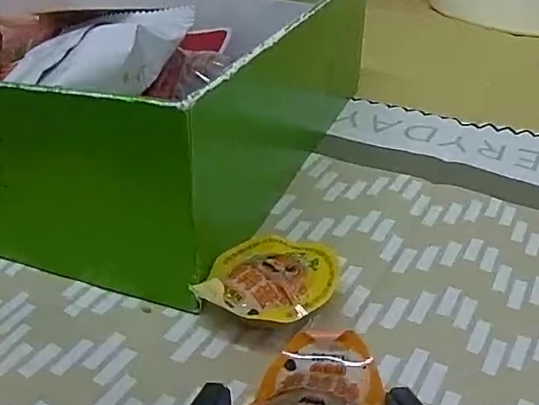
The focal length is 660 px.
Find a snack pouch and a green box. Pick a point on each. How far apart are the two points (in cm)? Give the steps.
Snack pouch: at (265, 279), depth ≈ 19.3 cm
Green box: at (123, 195), depth ≈ 18.3 cm
Offset across the image ≈ 4.7 cm
Depth offset = 19.3 − 18.3 = 1.0 cm
Distance = √(offset across the image² + depth offset²) = √(4.7² + 1.0²) = 4.8 cm
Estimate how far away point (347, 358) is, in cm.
15.1
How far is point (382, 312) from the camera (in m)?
0.208
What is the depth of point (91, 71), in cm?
21.8
